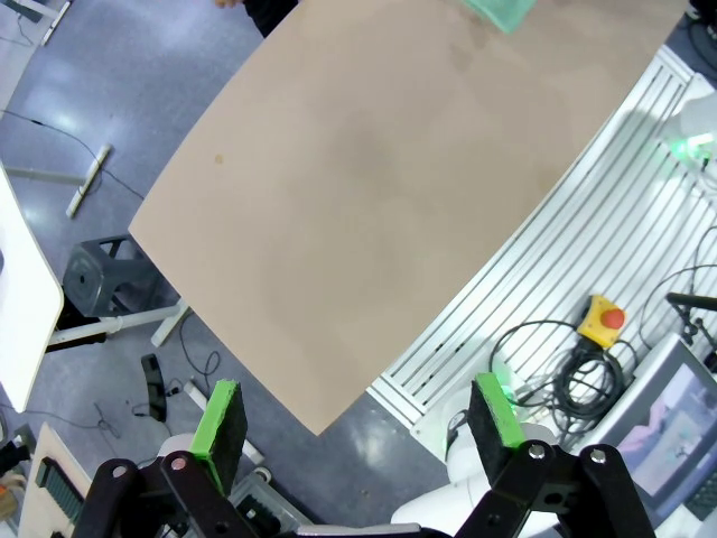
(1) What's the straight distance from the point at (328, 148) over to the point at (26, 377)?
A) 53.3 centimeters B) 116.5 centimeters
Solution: B) 116.5 centimeters
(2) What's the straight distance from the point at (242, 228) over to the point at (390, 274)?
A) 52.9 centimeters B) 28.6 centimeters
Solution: B) 28.6 centimeters
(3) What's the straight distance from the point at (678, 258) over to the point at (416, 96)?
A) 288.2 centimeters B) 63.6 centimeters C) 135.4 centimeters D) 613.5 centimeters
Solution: B) 63.6 centimeters
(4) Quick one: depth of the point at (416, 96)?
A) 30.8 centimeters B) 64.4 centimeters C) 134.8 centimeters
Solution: B) 64.4 centimeters
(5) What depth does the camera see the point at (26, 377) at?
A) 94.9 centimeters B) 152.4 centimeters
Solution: A) 94.9 centimeters
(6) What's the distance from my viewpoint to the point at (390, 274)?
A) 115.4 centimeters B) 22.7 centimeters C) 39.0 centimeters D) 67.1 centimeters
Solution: D) 67.1 centimeters
